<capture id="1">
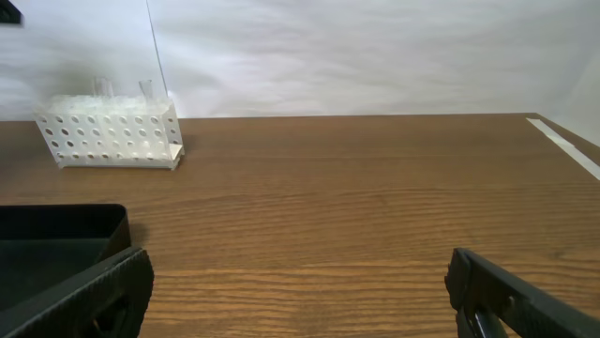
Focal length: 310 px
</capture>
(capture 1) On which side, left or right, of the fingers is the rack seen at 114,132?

left

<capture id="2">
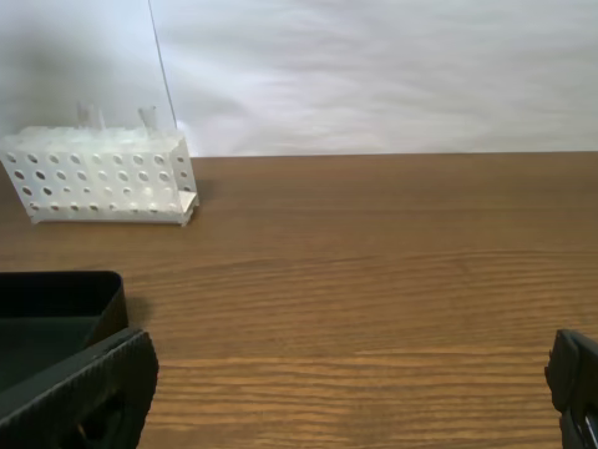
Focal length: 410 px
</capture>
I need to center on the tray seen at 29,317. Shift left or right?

left

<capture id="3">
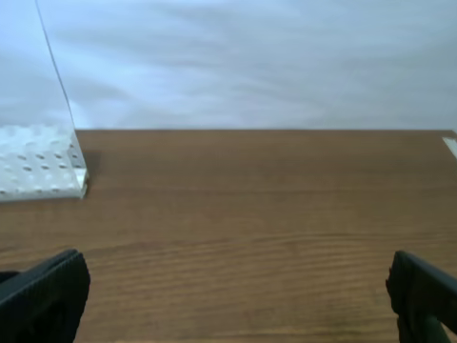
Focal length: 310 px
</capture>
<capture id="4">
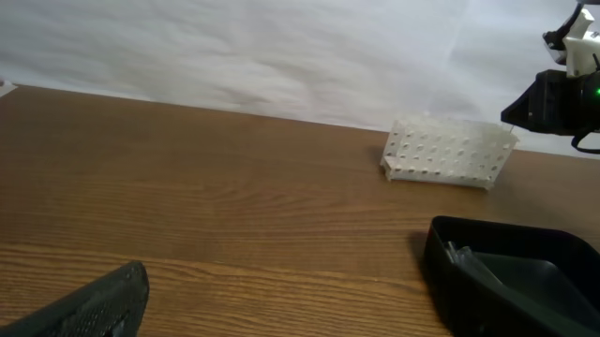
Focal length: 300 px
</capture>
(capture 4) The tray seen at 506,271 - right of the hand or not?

yep

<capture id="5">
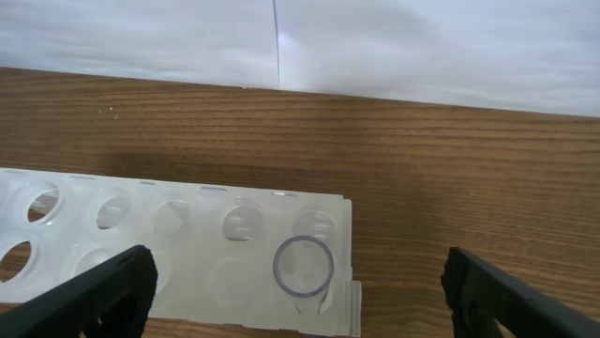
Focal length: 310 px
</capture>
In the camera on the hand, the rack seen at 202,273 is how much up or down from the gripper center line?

down by 0.9 inches

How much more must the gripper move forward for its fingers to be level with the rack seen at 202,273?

around 0.7 inches

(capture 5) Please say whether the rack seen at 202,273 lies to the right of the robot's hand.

nope

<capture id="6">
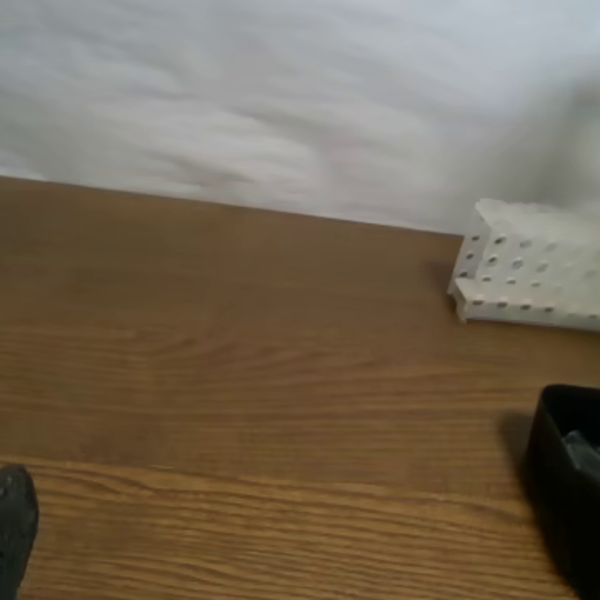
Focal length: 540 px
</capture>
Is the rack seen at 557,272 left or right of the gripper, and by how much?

right by 8.0 inches

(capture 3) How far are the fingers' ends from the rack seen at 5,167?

around 16.7 inches

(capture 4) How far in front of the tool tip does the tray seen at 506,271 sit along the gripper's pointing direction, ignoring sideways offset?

around 7.8 inches

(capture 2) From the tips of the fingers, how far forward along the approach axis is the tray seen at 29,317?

around 7.3 inches

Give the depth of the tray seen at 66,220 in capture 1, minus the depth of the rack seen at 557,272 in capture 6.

-5.4 inches

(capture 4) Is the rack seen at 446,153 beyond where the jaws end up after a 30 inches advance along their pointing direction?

nope

